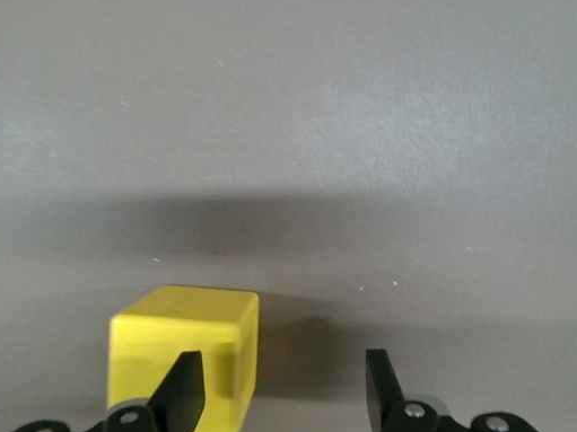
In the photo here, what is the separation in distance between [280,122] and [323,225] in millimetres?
51

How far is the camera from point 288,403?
0.212 metres

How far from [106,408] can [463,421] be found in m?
0.175

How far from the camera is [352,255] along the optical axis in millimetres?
203

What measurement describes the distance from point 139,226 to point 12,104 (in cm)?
8.3

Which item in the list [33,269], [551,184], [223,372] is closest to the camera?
[223,372]

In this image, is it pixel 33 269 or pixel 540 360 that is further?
pixel 33 269

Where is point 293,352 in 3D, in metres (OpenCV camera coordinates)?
(0.002, 0.065, 0.210)

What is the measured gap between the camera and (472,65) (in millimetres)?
190

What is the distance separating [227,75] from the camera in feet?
0.660

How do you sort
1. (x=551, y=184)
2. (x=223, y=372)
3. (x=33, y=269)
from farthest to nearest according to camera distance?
(x=33, y=269), (x=551, y=184), (x=223, y=372)

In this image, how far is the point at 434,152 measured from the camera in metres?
0.195

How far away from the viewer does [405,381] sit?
206 millimetres

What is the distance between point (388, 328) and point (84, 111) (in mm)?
176

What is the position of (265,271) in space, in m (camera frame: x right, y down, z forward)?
(-0.010, 0.026, 0.207)

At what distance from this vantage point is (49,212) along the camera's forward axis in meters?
0.215

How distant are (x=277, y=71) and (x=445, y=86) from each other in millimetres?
76

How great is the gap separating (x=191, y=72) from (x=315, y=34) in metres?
0.059

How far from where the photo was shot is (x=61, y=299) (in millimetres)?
218

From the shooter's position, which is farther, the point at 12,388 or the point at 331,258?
the point at 12,388

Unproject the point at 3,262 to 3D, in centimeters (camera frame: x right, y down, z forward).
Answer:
(-13.8, 2.3, 22.0)

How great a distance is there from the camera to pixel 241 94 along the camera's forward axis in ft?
0.661

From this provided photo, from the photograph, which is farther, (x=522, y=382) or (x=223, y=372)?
(x=522, y=382)
